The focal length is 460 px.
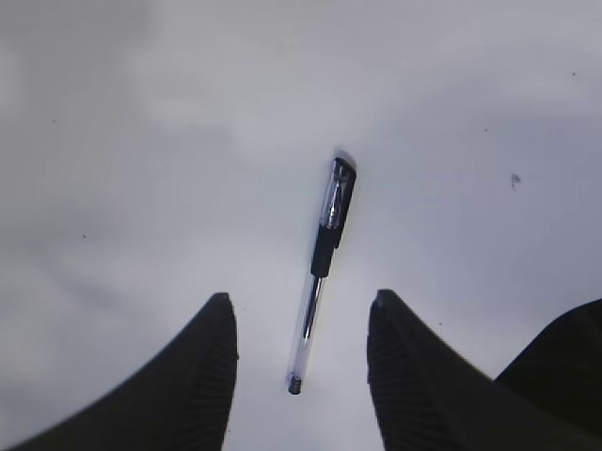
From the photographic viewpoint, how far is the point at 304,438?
0.307 m

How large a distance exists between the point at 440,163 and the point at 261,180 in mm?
95

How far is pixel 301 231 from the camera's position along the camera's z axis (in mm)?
257

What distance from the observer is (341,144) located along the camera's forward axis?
24.0 cm

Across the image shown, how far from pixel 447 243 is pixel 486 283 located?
33 mm

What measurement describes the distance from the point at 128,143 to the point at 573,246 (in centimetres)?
24.5

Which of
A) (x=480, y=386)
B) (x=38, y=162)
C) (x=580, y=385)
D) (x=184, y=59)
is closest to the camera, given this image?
(x=480, y=386)

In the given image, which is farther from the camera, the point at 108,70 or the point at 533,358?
the point at 533,358

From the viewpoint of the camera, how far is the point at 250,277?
26.9 centimetres

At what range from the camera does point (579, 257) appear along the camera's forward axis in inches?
9.91

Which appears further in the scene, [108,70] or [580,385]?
[580,385]

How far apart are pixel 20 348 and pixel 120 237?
111 mm

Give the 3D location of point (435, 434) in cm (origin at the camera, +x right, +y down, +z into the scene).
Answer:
(1.9, 3.3, 6.7)

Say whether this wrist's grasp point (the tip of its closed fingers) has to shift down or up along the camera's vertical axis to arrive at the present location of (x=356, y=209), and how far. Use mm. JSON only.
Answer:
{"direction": "up", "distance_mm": 24}

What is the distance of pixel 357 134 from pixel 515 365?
16.9 centimetres

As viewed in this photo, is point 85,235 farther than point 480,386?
Yes

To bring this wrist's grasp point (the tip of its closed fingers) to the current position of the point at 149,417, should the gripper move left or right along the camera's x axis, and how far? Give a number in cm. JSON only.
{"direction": "left", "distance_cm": 2.1}

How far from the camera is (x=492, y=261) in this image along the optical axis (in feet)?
0.840

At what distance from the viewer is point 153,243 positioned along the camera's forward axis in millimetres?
267

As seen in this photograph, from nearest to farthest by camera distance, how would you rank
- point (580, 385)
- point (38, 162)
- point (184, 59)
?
1. point (184, 59)
2. point (38, 162)
3. point (580, 385)

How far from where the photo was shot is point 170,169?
0.822 feet

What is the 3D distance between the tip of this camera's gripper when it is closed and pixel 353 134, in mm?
135

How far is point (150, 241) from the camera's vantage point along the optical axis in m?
0.266

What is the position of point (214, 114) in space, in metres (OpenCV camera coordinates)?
(-0.046, -0.048, 0.239)

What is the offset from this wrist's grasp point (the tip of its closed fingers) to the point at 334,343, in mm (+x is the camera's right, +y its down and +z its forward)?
(20, 57, 159)

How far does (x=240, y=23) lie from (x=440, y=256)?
161 millimetres

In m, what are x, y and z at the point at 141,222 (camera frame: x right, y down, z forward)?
(-0.092, 0.008, 0.262)
